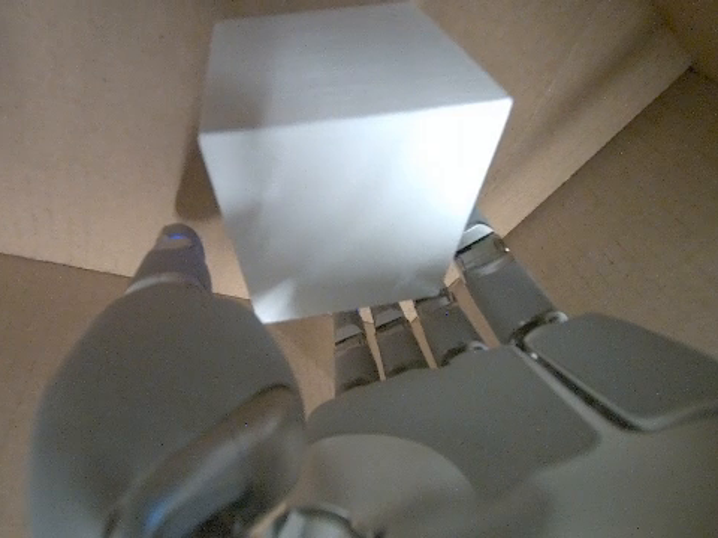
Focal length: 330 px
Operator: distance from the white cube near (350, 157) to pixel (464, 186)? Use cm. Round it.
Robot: Around 3 cm, point to point.
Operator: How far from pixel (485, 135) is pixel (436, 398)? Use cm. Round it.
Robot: Approximately 6 cm.
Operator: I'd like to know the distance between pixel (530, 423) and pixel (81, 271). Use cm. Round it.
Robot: My estimate is 21 cm.
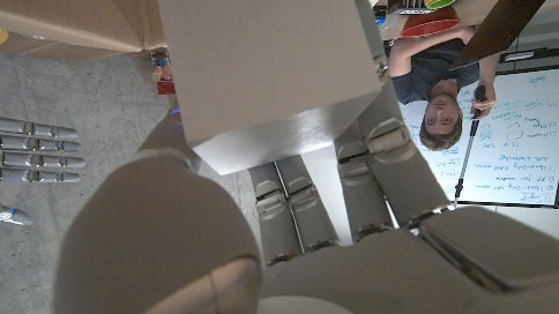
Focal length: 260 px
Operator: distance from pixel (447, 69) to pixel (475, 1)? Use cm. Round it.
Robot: Around 61 cm, point to point.
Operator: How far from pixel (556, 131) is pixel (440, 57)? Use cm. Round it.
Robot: Approximately 92 cm.
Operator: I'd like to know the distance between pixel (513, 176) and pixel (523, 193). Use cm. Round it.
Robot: My estimate is 12 cm.
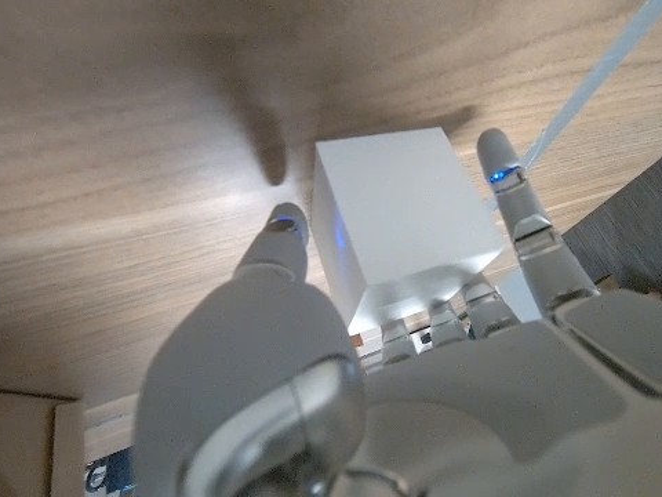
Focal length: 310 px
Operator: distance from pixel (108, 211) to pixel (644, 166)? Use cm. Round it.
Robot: Around 45 cm, point to point.
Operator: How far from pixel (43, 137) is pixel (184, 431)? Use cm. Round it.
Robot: Approximately 10 cm.
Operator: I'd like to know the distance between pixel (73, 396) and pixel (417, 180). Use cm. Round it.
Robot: My estimate is 36 cm.
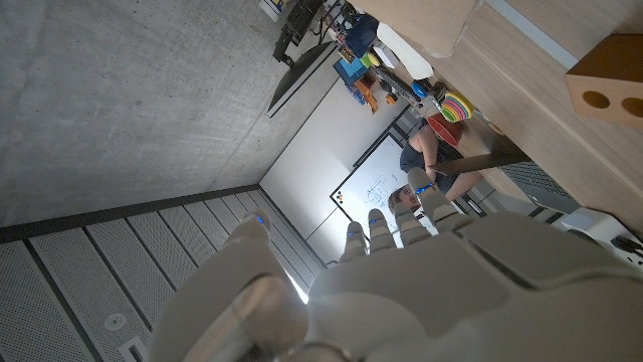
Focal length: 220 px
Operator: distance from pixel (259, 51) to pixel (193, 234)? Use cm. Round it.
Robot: Around 126 cm, point to point.
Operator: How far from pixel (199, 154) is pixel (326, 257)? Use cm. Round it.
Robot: Approximately 162 cm.
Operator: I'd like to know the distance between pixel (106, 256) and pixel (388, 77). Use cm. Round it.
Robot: My estimate is 170 cm.
